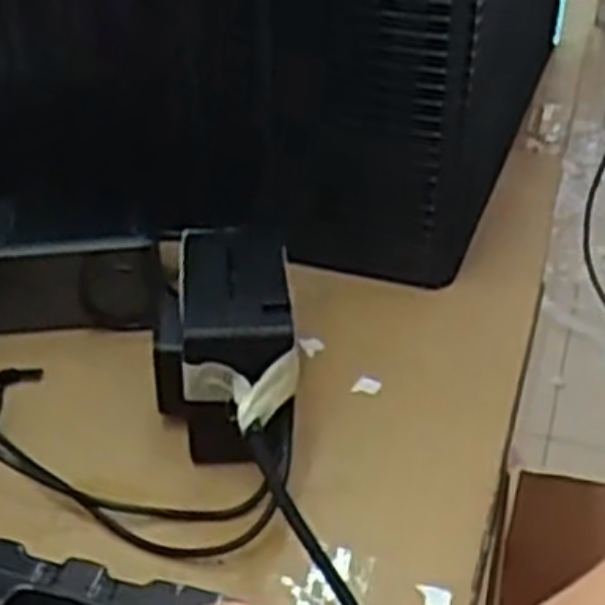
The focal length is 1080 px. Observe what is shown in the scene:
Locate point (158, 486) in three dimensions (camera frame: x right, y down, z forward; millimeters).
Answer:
(-63, 80, 462)

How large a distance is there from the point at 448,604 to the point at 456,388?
0.131m

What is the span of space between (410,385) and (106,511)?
15.8 cm

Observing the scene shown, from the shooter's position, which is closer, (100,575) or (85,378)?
(100,575)

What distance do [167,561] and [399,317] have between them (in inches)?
7.17

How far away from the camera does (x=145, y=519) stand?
1.416 feet

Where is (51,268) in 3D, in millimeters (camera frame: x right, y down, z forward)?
(-121, -16, 514)

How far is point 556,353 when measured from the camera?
5.381 feet

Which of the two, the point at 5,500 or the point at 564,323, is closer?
the point at 5,500

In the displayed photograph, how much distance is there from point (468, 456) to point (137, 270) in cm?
17.8

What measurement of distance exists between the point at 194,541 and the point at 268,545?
31 mm

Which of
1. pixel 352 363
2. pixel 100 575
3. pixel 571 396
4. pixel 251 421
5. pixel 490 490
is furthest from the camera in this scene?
pixel 571 396

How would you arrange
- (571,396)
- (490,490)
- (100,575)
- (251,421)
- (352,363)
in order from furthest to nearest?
(571,396)
(352,363)
(490,490)
(251,421)
(100,575)

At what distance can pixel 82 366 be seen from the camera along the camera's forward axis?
516 mm

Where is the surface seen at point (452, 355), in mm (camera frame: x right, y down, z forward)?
(73, 26, 523)

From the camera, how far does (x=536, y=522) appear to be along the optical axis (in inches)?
31.69

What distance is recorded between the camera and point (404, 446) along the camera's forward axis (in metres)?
0.478

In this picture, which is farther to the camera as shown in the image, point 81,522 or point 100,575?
point 81,522

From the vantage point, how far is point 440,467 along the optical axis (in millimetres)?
468

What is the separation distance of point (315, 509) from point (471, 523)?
0.064 m

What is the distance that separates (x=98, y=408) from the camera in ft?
1.642

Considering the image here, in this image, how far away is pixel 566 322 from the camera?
1.709 m

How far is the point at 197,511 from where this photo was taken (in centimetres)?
43.7
